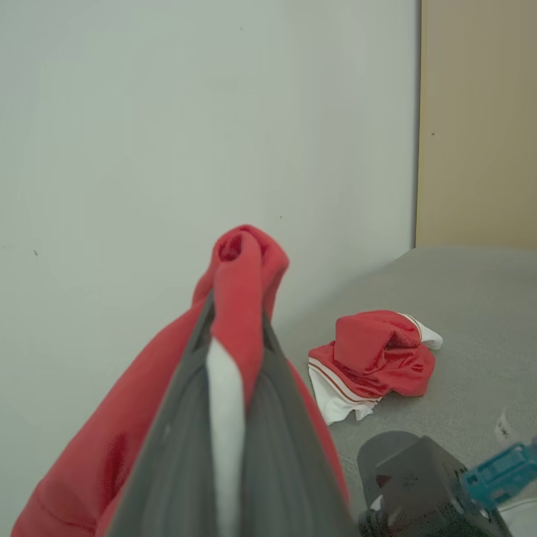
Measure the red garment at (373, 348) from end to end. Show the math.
Real size: about 15.2 cm
Endpoints: (338, 320), (424, 391)
Size in pixels = sqrt((424 - 338)^2 + (391 - 320)^2) = 112 px
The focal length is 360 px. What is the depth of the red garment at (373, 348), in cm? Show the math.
Depth = focal length * real size / size in pixels = 360 * 15.2 / 112 = 48.9 cm
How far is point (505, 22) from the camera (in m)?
1.068
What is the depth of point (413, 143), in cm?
141.0
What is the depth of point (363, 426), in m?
0.475
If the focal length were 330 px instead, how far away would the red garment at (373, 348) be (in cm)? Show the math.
Depth = focal length * real size / size in pixels = 330 * 15.2 / 112 = 44.8 cm
